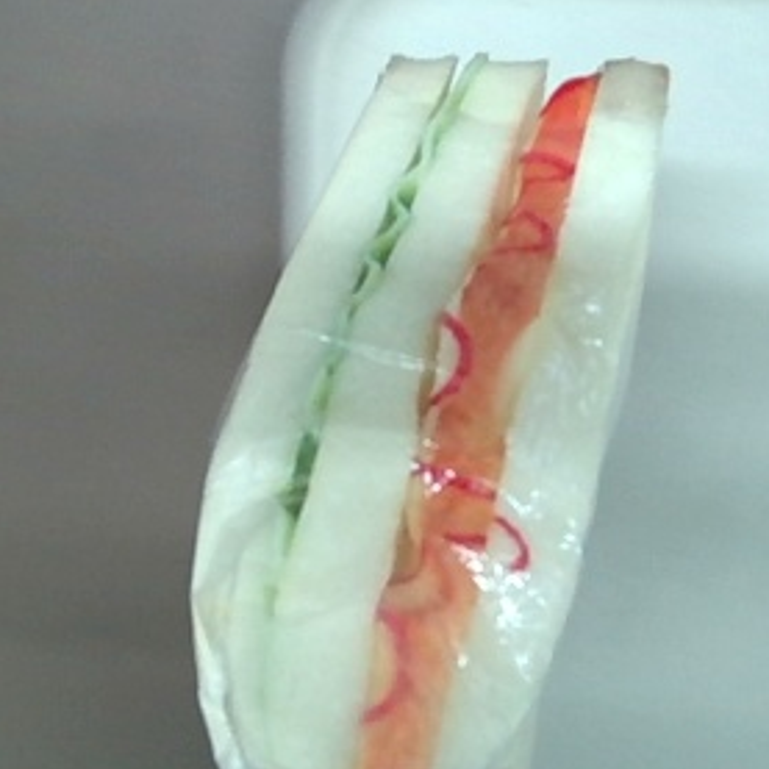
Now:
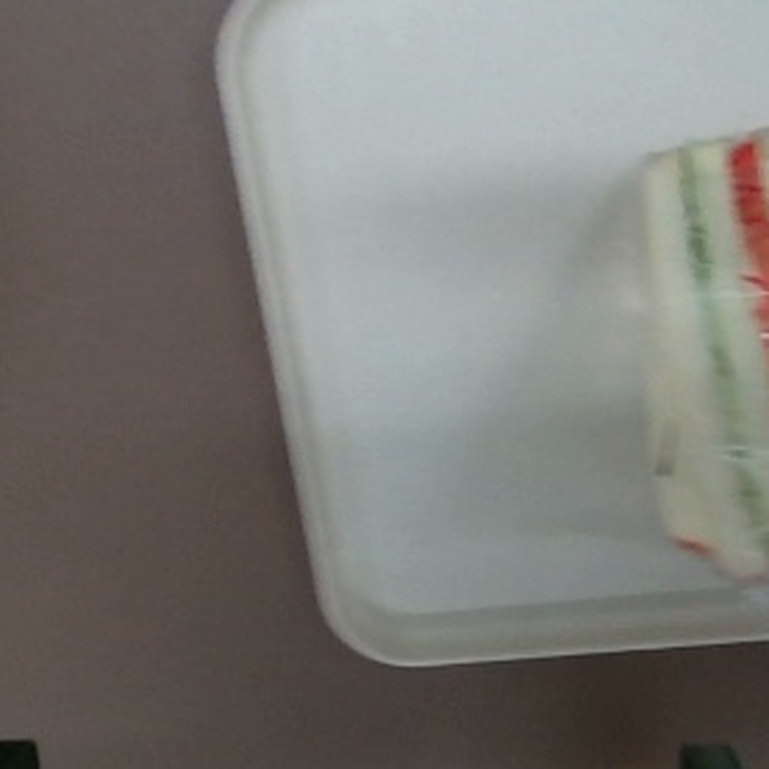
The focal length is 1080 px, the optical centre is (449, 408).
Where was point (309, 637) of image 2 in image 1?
out of view
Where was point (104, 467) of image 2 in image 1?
[41, 540]
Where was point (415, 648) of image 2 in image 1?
out of view
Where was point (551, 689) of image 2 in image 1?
out of view
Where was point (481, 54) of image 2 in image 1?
hidden
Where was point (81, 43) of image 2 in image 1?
out of view
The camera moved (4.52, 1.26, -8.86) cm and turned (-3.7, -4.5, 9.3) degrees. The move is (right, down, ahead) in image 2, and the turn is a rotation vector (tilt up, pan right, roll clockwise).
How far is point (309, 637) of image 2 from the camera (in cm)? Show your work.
Match in image 1: out of view, so can't triangulate
Depth by eye ≈ 44.6 cm
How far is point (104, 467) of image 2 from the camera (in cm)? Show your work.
Match in image 1: (41, 540)
Lens distortion: small
Corrected for the turn = (41, 540) rotated by (3.7, 4.5, -9.3) degrees = (158, 523)
Parallax in y = 523 − 467 = 56 px
Pixels from centre = 523 − 408 = 115 px
Depth = (focal length × move down − pixels from centre × move ahead) / parallax = (1080 × 1.26 − 115 × (-8.86)) / 56 = (1360.8 − (-1018.9)) / 56 = 2379.7 / 56 = 42.5 cm
